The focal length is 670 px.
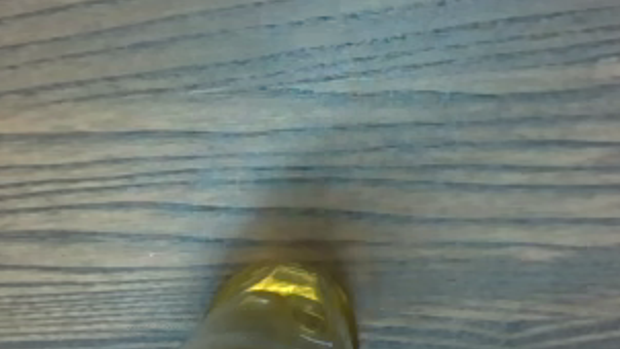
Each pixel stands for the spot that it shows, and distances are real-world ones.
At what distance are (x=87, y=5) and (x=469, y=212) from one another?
0.130m

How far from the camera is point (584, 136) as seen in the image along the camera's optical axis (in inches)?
7.74

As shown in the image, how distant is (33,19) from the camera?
0.200m

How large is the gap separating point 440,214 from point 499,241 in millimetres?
19

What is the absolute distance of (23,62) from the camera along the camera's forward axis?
20.0cm

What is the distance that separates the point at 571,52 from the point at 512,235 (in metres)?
0.054

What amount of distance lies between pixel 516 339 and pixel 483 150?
0.055 metres

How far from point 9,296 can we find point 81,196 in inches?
1.56

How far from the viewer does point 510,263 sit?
0.643 feet

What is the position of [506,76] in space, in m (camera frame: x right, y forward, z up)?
(0.055, 0.197, 0.027)

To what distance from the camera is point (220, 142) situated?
0.199 metres

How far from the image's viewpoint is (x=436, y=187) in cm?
19.7

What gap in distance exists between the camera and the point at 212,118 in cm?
19.9

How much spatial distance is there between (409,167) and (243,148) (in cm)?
4.9

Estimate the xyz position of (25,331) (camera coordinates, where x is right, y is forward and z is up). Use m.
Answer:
(-0.089, 0.199, -0.049)

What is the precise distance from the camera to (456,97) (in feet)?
0.648

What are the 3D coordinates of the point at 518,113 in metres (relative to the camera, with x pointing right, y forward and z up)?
(0.059, 0.197, 0.017)

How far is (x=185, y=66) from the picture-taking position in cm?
19.9
